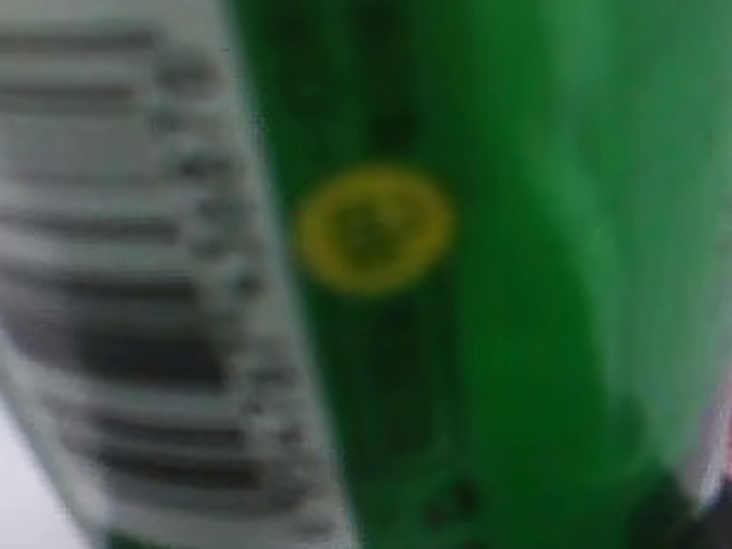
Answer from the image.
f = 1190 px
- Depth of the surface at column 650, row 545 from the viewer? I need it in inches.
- 3.4in.
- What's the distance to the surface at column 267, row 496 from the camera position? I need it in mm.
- 72mm.
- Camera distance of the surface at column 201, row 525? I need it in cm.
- 7.6cm.
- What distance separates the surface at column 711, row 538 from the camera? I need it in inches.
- 3.7in.
